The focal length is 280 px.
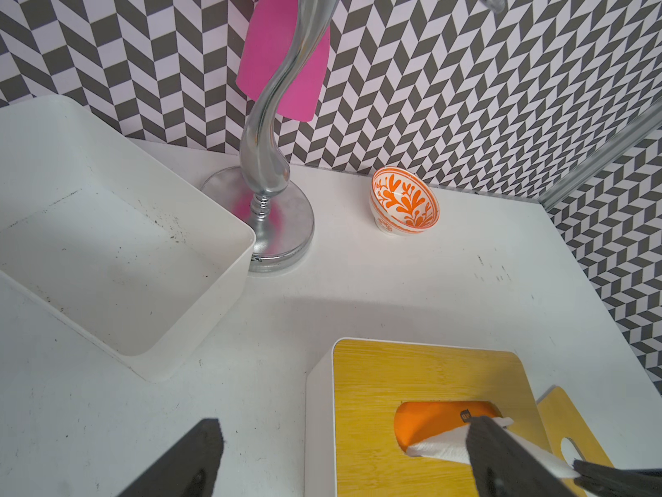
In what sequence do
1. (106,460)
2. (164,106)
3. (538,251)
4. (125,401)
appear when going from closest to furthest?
(106,460) → (125,401) → (164,106) → (538,251)

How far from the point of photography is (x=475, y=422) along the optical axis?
8.8cm

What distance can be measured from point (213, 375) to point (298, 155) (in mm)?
346

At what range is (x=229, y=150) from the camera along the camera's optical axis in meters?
0.45

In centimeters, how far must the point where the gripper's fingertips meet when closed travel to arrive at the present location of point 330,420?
13.1

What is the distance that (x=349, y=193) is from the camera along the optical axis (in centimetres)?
48.6

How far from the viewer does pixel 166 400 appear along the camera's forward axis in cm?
24.5

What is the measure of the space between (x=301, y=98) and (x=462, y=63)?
26.9 cm

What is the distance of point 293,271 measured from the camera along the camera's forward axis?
36.5 centimetres

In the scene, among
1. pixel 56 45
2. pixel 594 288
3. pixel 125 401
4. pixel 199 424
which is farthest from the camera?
pixel 594 288

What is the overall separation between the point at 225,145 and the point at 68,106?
0.633ft

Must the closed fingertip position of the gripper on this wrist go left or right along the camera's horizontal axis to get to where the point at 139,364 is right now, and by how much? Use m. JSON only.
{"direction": "left", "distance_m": 0.143}

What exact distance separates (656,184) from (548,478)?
82.2 centimetres

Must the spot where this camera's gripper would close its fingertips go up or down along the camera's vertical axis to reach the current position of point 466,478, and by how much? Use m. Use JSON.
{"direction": "down", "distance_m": 0.112}

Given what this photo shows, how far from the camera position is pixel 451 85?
441 millimetres

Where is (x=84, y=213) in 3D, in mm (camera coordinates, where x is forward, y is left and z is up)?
(308, 270, 35)

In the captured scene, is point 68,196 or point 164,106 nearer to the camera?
point 68,196

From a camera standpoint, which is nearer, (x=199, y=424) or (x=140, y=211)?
(x=199, y=424)

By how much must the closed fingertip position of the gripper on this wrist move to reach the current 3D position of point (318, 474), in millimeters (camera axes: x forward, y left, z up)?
(121, 11, -114)

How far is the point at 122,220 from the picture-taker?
31.9 centimetres

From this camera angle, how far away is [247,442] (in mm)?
248

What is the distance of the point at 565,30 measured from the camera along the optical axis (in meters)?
0.41

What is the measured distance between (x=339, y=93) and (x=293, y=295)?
28.1cm

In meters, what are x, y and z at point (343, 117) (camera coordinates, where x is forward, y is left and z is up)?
(0.446, -0.021, 0.190)

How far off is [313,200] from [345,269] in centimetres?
12.2

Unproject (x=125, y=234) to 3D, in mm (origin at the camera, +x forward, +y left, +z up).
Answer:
(313, 229, 13)

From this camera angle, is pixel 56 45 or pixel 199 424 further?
pixel 56 45
